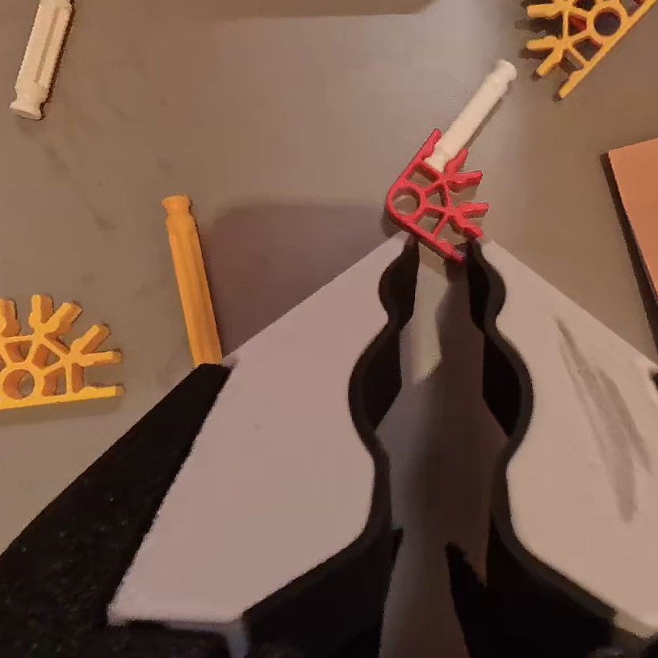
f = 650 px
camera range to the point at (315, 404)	91 mm.
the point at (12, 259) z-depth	161 mm.
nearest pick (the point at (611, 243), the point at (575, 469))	The point at (575, 469).
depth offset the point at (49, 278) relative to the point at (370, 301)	49 mm.
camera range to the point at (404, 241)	128 mm.
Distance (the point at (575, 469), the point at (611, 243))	92 mm.
